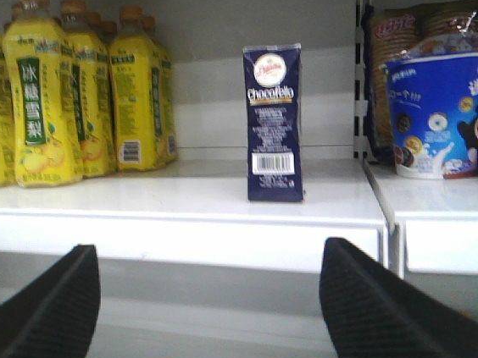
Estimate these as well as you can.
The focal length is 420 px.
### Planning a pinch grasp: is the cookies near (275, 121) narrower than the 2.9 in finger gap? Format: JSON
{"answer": true}

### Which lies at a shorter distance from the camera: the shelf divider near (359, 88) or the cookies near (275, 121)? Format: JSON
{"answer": "cookies"}

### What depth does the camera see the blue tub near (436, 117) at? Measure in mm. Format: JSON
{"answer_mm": 357}

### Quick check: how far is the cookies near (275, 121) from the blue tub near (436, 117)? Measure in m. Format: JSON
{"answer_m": 0.151}

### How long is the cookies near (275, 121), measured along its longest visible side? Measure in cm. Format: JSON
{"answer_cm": 11.6}

